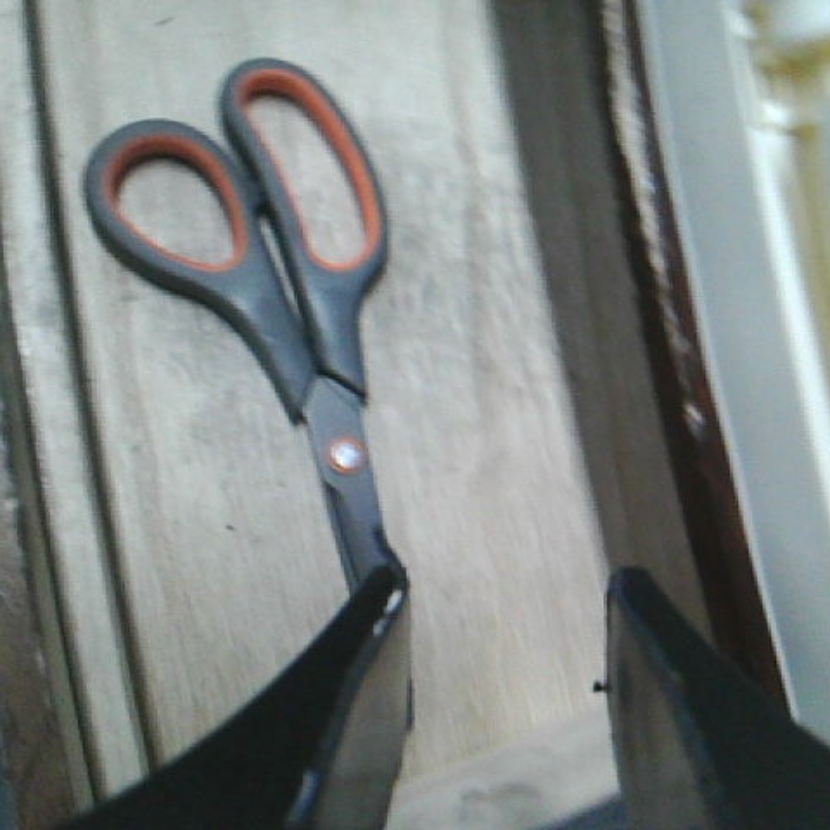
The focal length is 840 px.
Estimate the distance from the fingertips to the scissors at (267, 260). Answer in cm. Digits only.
15
